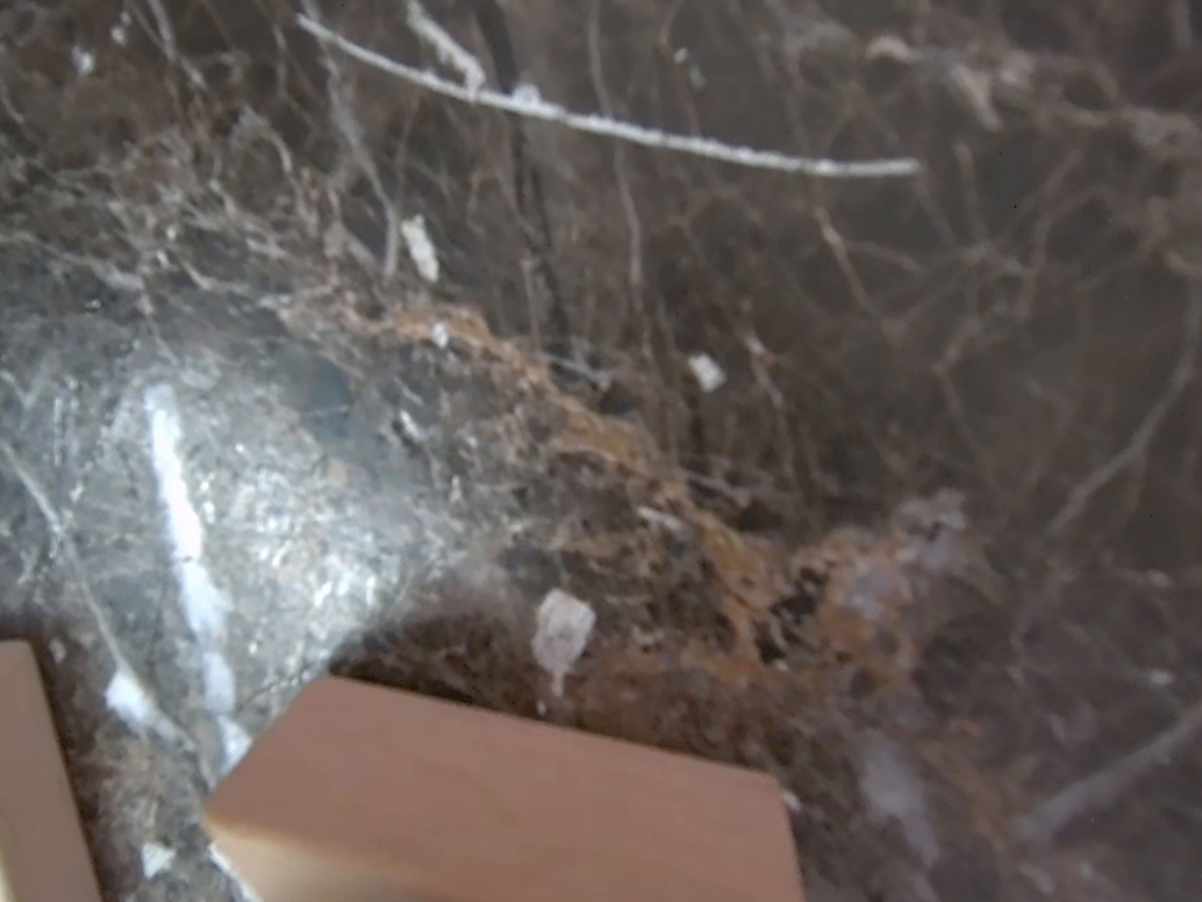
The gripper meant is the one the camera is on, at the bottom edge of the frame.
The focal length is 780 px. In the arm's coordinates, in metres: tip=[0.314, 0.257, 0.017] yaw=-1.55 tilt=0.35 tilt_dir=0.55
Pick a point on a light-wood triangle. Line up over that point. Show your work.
Light-wood triangle: at (523, 870)
Where the gripper would land: (514, 895)
Error right in the picture ≈ 0.004 m
Error up in the picture ≈ 0.018 m
Picture right, in the arm's axes = (cos(yaw), sin(yaw)) = (cos(-1.55), sin(-1.55)) = (0.021, -1.000)
Picture up, in the arm's axes = (-sin(yaw), cos(yaw)) = (1.000, 0.021)
Move = error right × picture right + error up × picture up = 0.004 × (0.021, -1.000) + 0.018 × (1.000, 0.021) = (0.018, -0.004) m
New position = tip + move = (0.314, 0.257) + (0.018, -0.004) = (0.332, 0.253) m
Distance to move = √(0.018² + (-0.004)²) = 0.018 m
Already lined up (within 0.02 m)? 0.018 < 0.02, so yes
